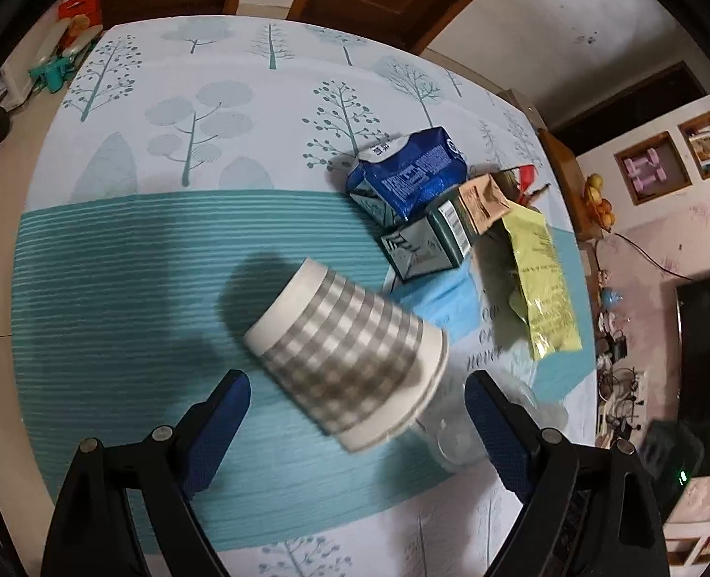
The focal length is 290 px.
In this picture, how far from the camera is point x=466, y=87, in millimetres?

About 337 millimetres from the camera.

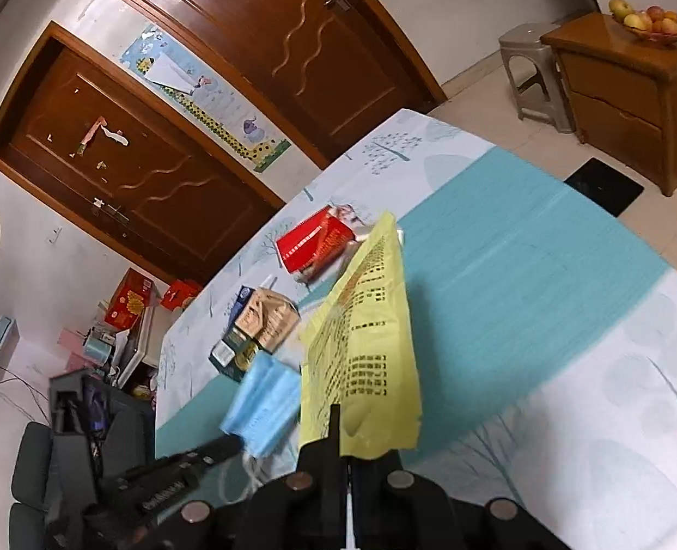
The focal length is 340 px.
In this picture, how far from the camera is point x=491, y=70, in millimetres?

About 1742 millimetres from the camera.

